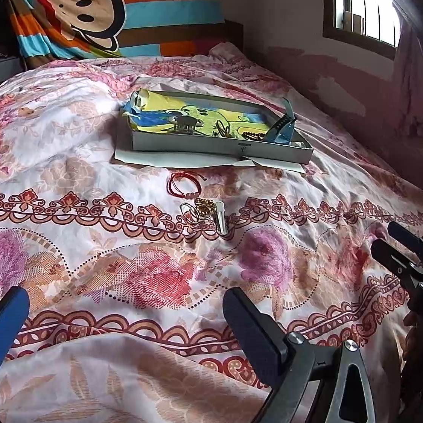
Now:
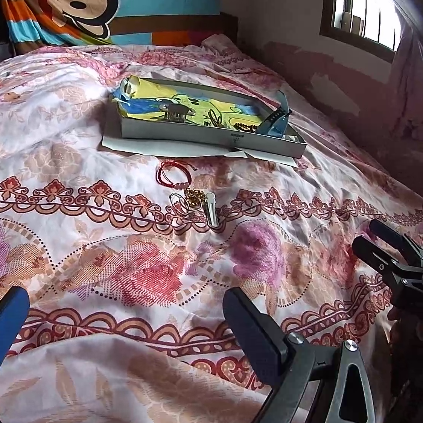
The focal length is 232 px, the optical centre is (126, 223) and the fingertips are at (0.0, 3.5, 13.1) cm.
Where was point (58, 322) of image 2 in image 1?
[74, 323]
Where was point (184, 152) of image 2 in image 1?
[194, 163]
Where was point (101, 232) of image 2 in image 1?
[115, 241]
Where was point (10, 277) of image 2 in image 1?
[28, 283]
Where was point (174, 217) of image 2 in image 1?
[185, 226]
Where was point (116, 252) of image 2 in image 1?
[129, 259]
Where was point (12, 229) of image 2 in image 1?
[30, 238]
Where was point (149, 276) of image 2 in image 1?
[160, 280]
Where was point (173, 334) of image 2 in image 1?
[182, 335]
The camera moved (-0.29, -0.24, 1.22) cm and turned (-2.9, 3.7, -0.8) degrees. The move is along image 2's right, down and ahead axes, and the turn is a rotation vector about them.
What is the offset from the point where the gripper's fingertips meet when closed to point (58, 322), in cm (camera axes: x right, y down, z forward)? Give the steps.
In image 1: (74, 323)
Lens distortion: large, but it mostly cancels out here
With the camera's turn undone = (74, 323) rotated by (2.9, -3.7, 0.8) degrees = (58, 310)
Disparity in y = 310 - 322 = -12 px
Pixels from centre = 310 - 223 = 87 px
Depth = (focal length * move down - pixels from centre * move ahead) / disparity = (232 * (-0.24) - 87 * 1.22) / (-12) = (-55.68 - 106.14) / (-12) = -161.82 / (-12) = 13.5 cm
Right of the camera: about -4.4 cm
Down from the camera: about 6.3 cm
Offset = (right, down, depth) - fingertips = (-4.4, 6.3, 13.5) - (0.0, 3.5, 13.1) = (-4.4, 2.8, 0.4) cm
Between the fingers? no
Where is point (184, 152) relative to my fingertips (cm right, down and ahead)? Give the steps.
In image 1: (194, 163)
Lens distortion: small
With the camera's turn undone = (194, 163) rotated by (2.9, -3.7, 0.8) degrees = (180, 152)
Disparity in x = 180 - 184 = -4 px, too small to triangulate
Depth: about 32.4 cm
Right of the camera: about 8.6 cm
Down from the camera: about -10.5 cm
Offset = (right, down, depth) - fingertips = (8.6, -10.5, 32.4) - (0.0, 3.5, 13.1) = (8.6, -14.0, 19.3) cm
Between the fingers? no
